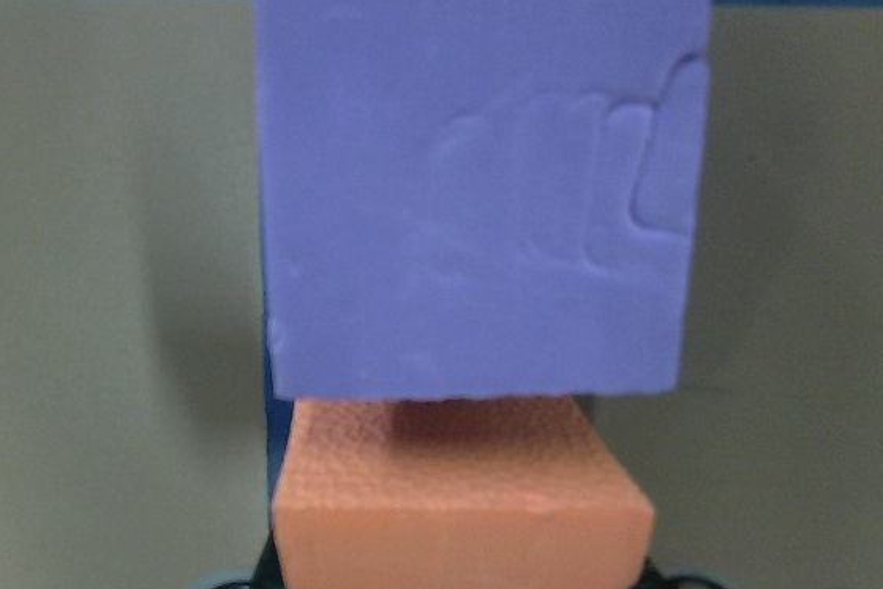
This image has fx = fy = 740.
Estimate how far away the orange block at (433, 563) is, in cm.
11.1
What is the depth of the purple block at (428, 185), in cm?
10.1
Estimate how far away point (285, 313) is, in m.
0.105
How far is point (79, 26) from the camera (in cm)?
15.2
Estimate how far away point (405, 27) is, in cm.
9.5
